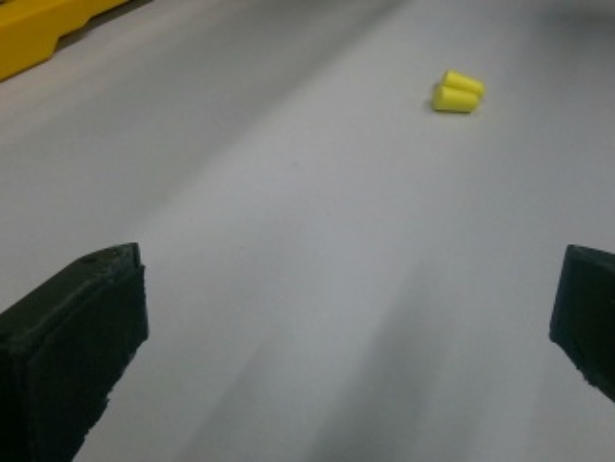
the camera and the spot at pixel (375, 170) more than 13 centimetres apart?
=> Yes
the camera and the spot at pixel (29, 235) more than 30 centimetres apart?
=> No
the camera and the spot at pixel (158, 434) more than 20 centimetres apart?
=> No
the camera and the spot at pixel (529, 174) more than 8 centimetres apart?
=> Yes
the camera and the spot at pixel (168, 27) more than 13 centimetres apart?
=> Yes
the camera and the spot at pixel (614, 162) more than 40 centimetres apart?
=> No
